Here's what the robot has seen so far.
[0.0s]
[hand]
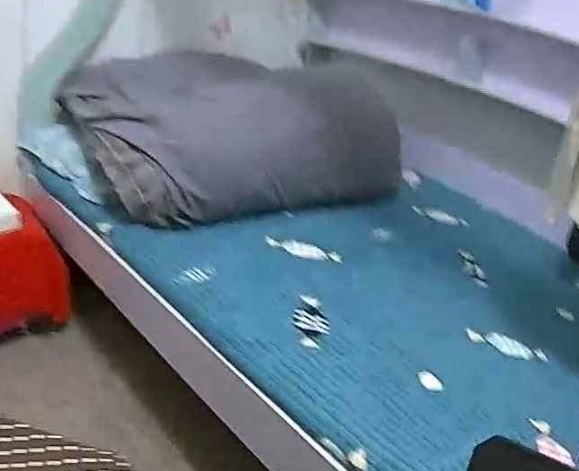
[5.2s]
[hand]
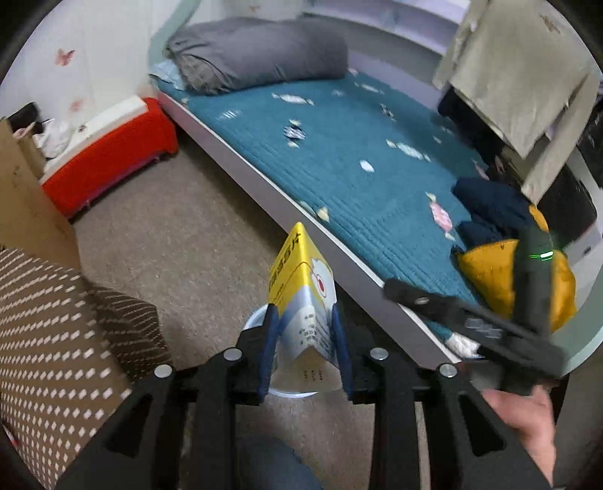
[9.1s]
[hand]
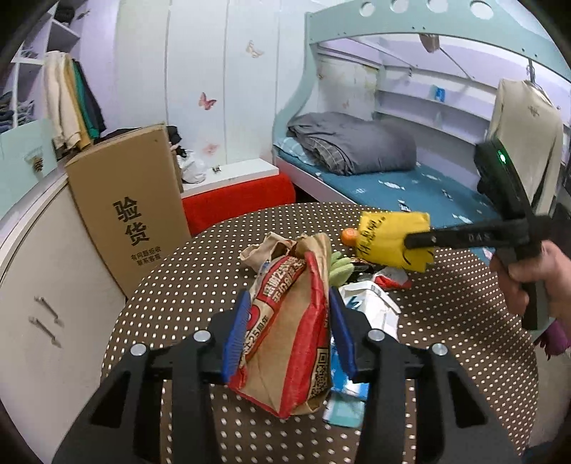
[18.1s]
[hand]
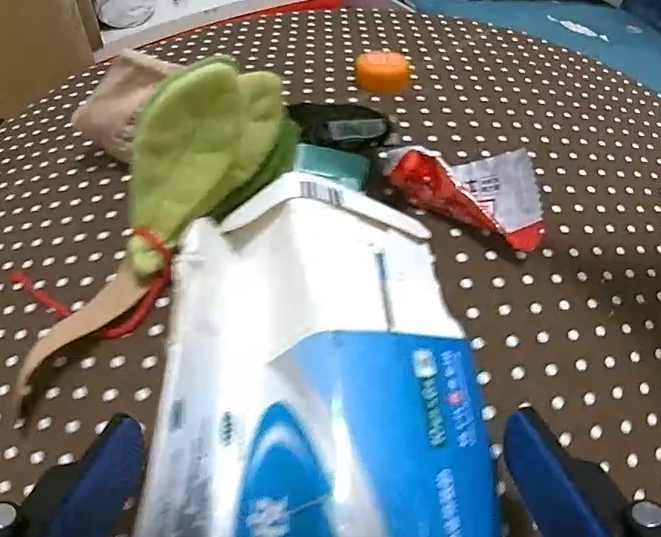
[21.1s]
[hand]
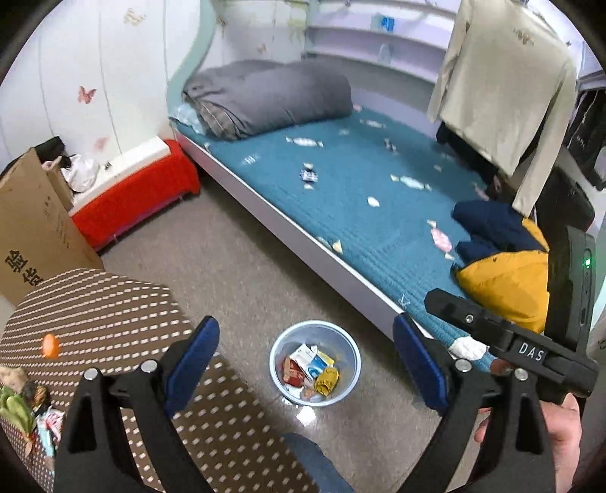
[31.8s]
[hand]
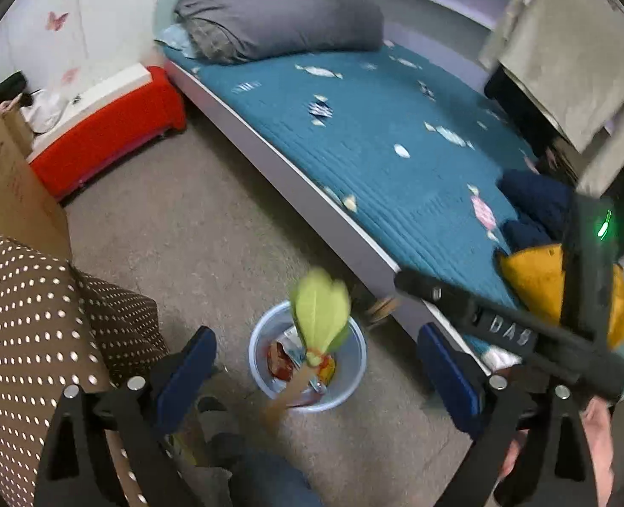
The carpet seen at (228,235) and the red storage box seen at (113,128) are 0.77m apart.
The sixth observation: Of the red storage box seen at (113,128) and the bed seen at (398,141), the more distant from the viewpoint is the red storage box.
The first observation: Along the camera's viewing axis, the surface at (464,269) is 1.34m out.
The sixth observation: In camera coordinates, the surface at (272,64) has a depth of 0.77m.
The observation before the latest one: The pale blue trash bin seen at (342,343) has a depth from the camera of 0.65m.
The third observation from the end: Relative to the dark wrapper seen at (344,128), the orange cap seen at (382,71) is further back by 0.05m.
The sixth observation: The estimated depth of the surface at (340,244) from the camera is 0.58m.
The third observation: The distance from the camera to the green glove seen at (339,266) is 0.21m.
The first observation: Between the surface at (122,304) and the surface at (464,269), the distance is 0.84m.
